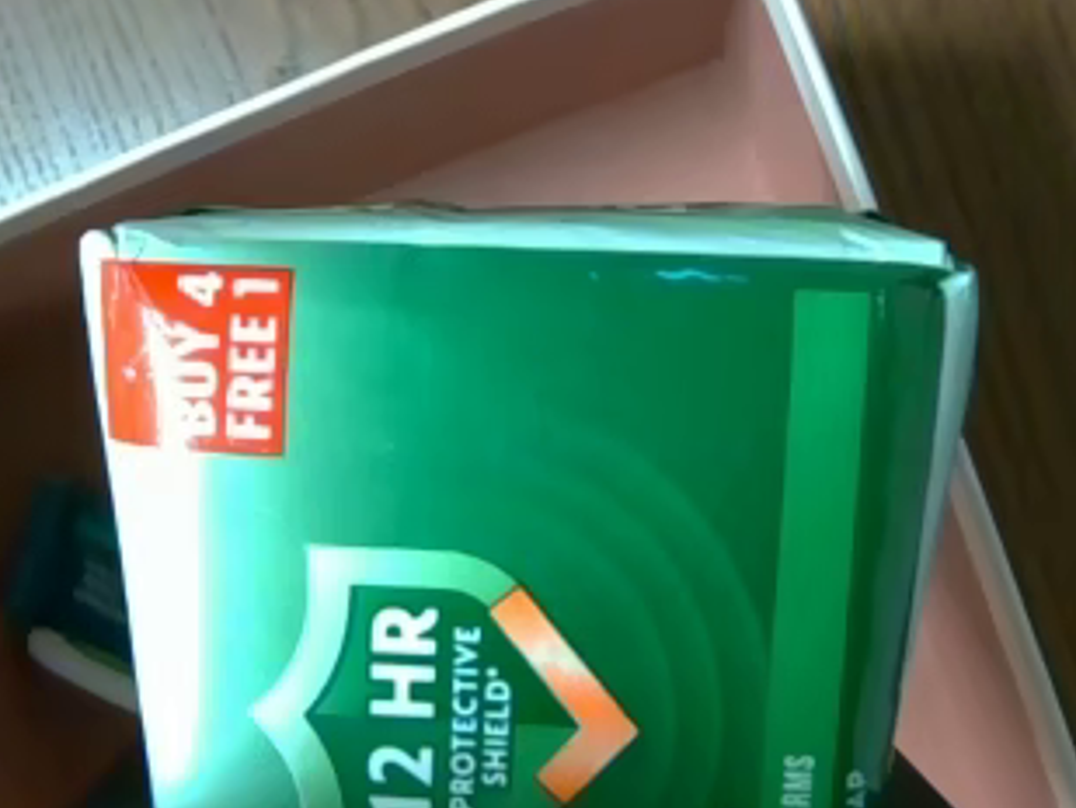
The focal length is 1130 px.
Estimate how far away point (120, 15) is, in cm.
24.0
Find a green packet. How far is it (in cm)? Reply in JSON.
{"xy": [527, 451], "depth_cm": 6.4}
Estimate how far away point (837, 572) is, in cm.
6.3
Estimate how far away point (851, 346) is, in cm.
6.1
